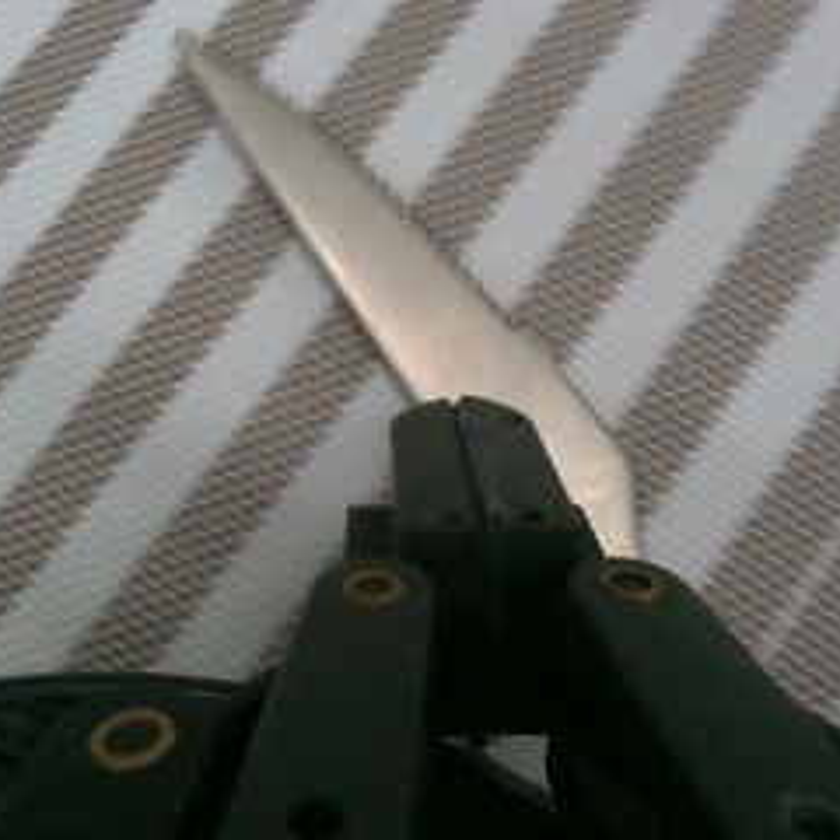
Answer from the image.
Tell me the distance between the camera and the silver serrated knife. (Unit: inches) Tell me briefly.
Around 4.6 inches.
